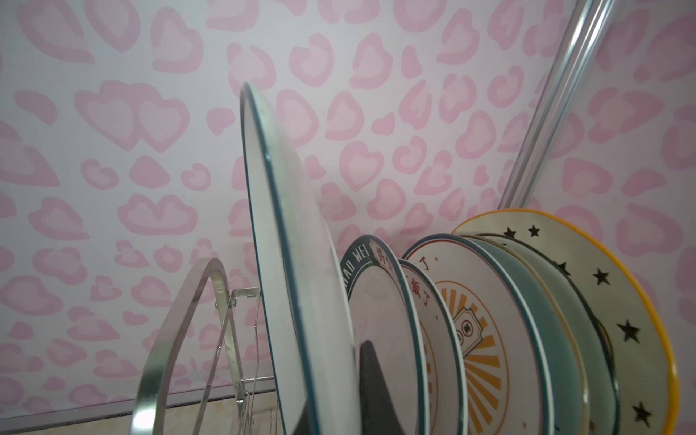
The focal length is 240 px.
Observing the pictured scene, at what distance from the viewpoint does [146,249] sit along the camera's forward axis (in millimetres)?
378

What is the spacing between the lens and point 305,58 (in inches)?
12.58

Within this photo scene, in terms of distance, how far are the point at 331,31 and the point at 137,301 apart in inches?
19.62

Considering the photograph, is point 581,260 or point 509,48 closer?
point 581,260

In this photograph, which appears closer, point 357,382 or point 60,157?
point 357,382

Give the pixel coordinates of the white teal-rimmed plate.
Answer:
(294,245)

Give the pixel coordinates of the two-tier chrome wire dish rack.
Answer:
(154, 372)

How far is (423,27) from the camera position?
329 millimetres

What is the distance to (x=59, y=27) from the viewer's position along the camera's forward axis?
262mm

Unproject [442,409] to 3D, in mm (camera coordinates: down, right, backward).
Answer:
(117, 64, -160)

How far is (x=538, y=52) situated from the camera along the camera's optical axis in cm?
36.6

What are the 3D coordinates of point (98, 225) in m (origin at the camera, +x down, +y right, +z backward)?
(0.008, -0.357, -0.349)

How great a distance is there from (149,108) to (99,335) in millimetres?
383

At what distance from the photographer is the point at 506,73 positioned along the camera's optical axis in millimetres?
371

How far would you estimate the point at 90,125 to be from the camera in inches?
11.87

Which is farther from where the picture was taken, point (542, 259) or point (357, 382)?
point (542, 259)

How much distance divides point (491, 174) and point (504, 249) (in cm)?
29.7

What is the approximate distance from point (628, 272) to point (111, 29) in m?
0.515

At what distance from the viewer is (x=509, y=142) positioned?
421 millimetres
